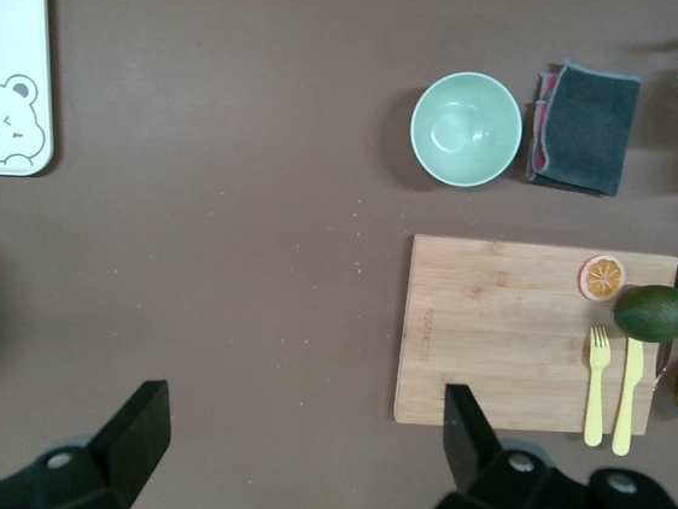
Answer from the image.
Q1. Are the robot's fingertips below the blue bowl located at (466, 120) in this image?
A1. yes

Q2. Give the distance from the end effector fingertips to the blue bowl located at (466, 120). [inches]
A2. approx 17.2 inches

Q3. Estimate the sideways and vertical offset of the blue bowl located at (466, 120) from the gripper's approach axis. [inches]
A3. right: 6.2 inches, up: 5.4 inches

